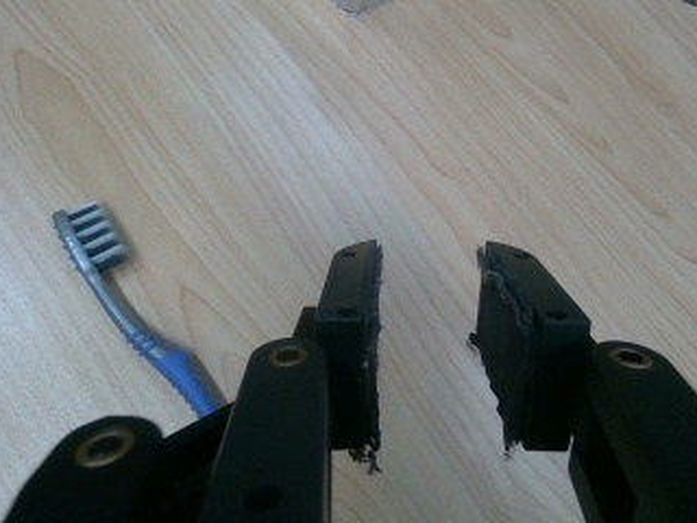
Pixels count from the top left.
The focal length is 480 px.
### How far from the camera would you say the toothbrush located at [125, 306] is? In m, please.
0.185 metres from the camera.

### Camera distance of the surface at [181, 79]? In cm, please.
22.2 centimetres.

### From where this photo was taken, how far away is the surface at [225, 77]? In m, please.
It's 0.226 metres away.

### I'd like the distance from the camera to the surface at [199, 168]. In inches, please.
Roughly 8.2 inches.

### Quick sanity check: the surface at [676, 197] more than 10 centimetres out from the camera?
Yes

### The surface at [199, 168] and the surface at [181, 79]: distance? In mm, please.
roughly 46 millimetres

